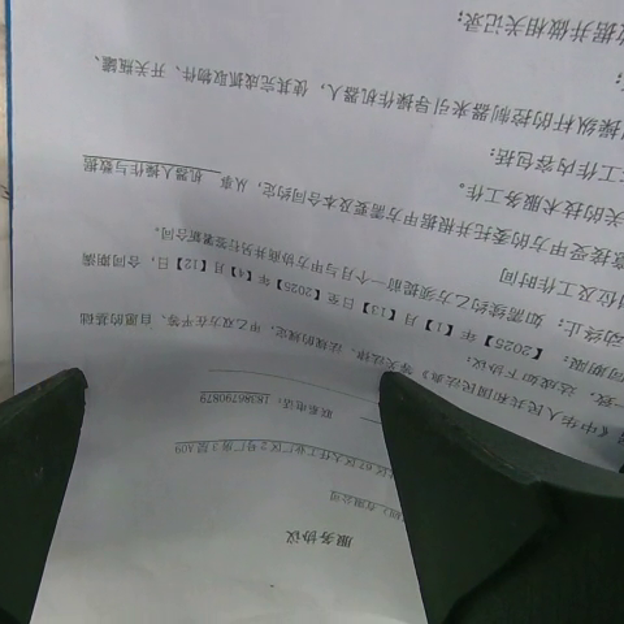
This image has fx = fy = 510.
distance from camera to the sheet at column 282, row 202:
14.4 centimeters
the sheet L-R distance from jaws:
1.5 centimeters right
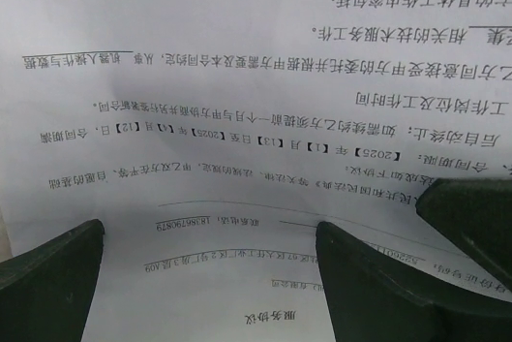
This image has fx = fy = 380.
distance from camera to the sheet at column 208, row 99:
13.4 centimeters
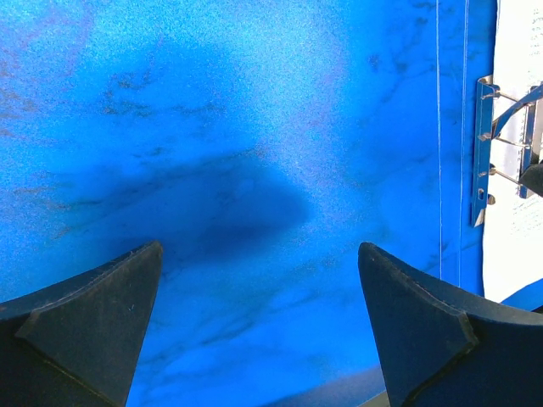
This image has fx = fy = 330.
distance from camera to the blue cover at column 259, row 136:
15.1 centimeters
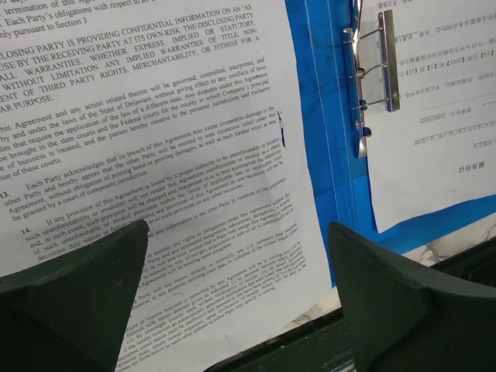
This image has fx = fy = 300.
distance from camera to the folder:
21.3 centimeters
